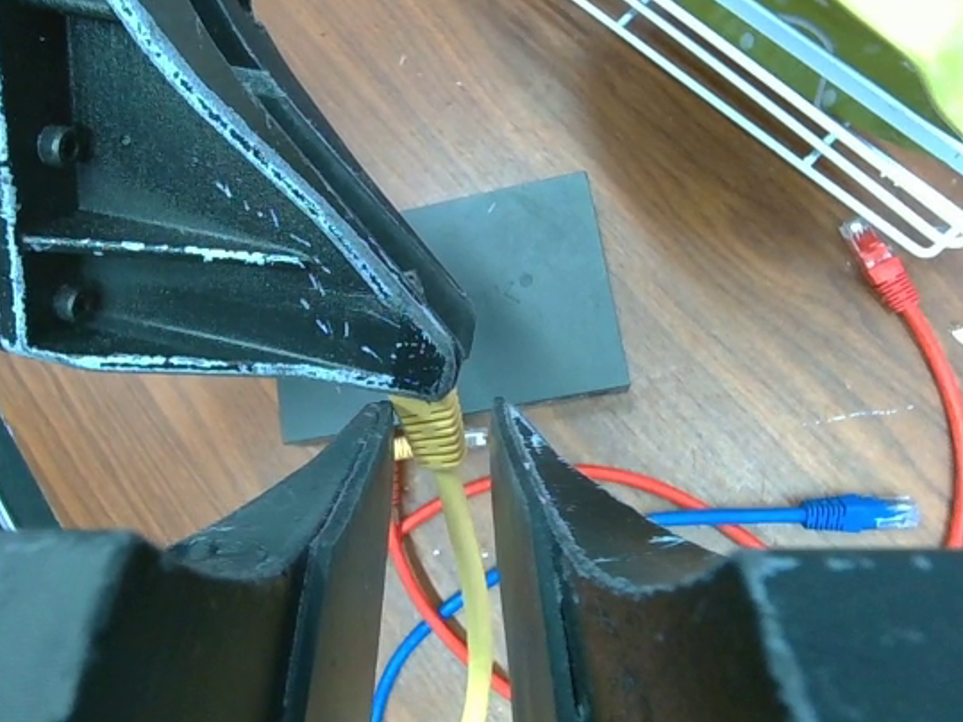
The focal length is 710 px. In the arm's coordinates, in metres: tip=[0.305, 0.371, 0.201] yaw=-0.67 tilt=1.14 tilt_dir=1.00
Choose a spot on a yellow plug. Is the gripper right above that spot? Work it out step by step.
Yellow plug: pixel (427, 415)
Where the gripper would land: (438, 417)
Gap right in the picture: about -0.002 m
Gap up in the picture: about 0.001 m
Picture right, in the arm's axes = (cos(yaw), sin(yaw)) = (cos(-0.67), sin(-0.67)) = (0.784, -0.621)
Picture up, in the arm's axes = (-sin(yaw), cos(yaw)) = (0.621, 0.784)
Move = gap right * picture right + gap up * picture up = -0.002 * (0.784, -0.621) + 0.001 * (0.621, 0.784) = (-0.001, 0.002) m
Target = tip + move = (0.305, 0.371) + (-0.001, 0.002) = (0.304, 0.373) m
Distance to move = sqrt((-0.001)^2 + 0.002^2) = 0.002 m
Lined up (within 0.02 m)? 0.002 < 0.02, so yes
